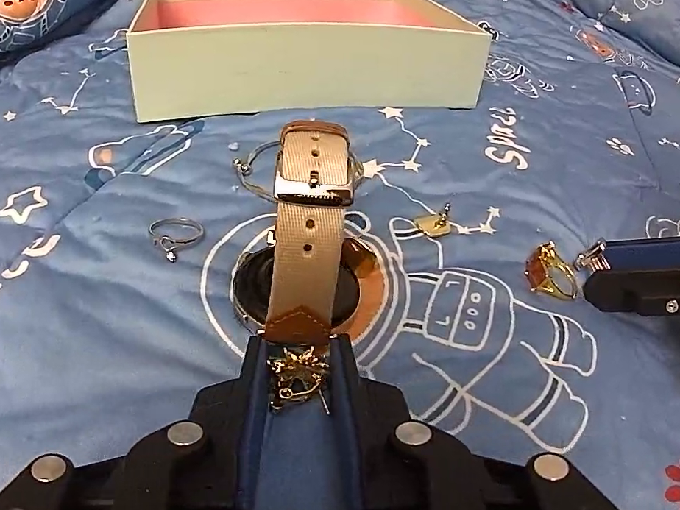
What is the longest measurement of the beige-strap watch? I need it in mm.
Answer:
Roughly 58mm.
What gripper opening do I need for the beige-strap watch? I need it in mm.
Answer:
Roughly 16mm.
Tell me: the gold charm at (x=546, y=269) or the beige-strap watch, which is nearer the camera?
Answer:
The beige-strap watch.
